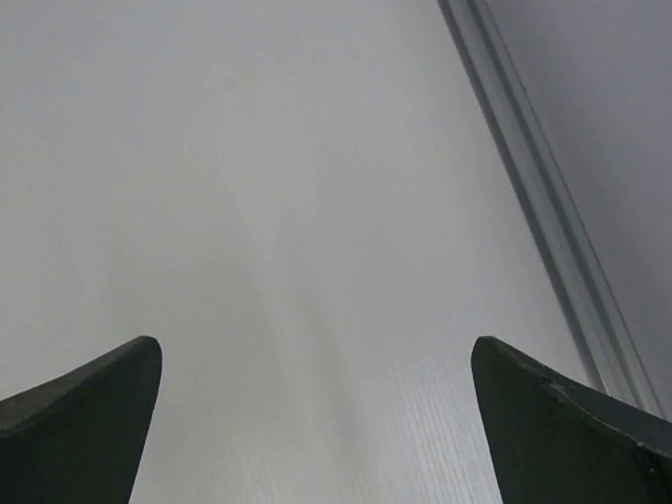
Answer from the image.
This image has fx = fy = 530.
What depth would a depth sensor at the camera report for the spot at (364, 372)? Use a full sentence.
Measured from the camera, the spot at (364, 372) is 40.5 centimeters away.
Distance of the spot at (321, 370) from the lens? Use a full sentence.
The camera is separated from the spot at (321, 370) by 40.7 centimeters.
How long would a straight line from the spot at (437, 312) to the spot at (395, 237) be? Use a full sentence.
The actual distance between the spot at (437, 312) and the spot at (395, 237) is close to 7.1 centimeters.
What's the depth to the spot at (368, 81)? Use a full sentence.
Relative to the camera, the spot at (368, 81) sits at a depth of 48.3 centimeters.
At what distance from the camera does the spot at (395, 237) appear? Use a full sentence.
The estimated depth of the spot at (395, 237) from the camera is 43.7 centimeters.
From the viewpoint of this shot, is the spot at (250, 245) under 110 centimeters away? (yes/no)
yes
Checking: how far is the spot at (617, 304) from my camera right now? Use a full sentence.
Seen from the camera, the spot at (617, 304) lies at a depth of 42.9 centimeters.
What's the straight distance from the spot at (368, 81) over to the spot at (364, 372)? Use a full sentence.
A string stretched from the spot at (368, 81) to the spot at (364, 372) would measure 26.0 centimeters.
